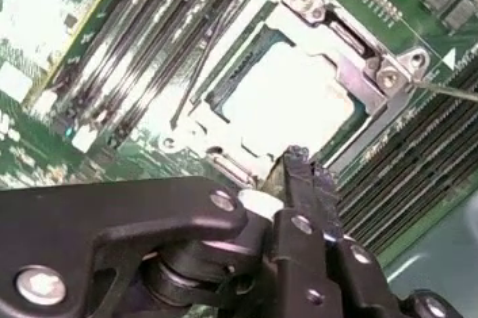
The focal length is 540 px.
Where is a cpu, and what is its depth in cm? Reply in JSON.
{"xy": [290, 102], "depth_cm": 21.7}
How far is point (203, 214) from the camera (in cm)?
10.4
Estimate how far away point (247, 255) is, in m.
0.110
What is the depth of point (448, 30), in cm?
20.8
